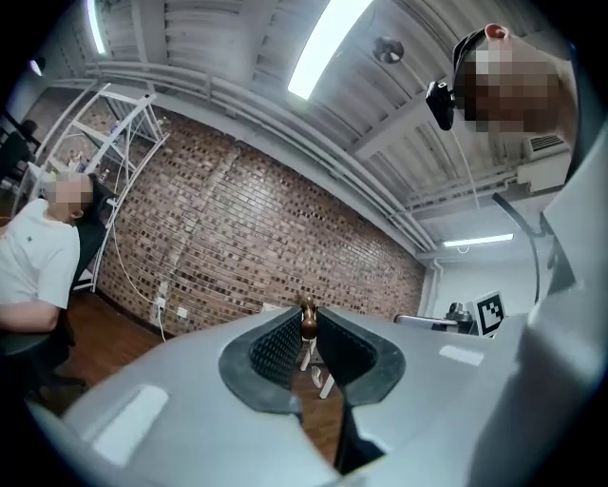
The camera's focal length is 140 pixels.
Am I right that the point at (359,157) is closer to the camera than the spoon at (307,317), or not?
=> no
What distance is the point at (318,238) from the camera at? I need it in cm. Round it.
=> about 181 centimeters
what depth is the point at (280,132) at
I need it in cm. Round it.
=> about 143 centimeters
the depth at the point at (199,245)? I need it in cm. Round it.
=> about 121 centimeters
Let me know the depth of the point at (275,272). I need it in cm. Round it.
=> about 152 centimeters
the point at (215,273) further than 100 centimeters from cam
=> yes
